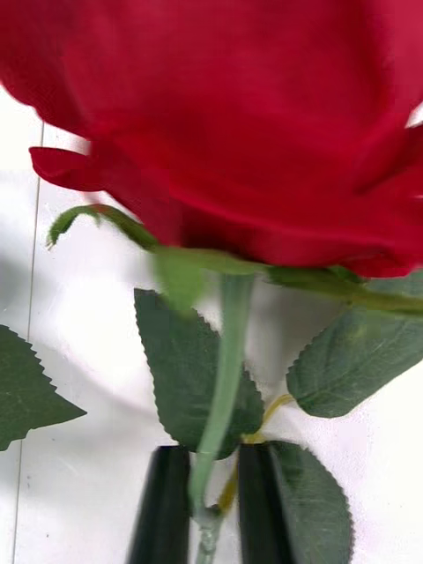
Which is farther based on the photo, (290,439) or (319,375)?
(290,439)

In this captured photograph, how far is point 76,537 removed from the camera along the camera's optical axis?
0.130m

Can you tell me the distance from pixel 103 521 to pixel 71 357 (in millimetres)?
64

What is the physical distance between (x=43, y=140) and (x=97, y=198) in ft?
0.079

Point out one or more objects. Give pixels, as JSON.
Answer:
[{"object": "stem", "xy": [220, 387]}]

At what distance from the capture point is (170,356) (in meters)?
0.095

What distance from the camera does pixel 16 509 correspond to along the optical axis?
0.433 ft

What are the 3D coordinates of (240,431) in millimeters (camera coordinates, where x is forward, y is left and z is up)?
(97, -9, -42)

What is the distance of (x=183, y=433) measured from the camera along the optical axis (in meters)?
0.097

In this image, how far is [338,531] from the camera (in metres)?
0.106

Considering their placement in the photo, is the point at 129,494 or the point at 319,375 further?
the point at 129,494

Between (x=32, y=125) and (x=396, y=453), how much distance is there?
0.487ft

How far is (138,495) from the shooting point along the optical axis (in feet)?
0.399

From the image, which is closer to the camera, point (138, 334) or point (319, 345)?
point (319, 345)

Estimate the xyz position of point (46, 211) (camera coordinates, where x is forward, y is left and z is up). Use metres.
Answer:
(0.107, 0.050, 0.023)

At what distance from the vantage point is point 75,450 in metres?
0.122

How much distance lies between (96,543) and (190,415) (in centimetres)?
7.9

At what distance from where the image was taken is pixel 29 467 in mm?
127
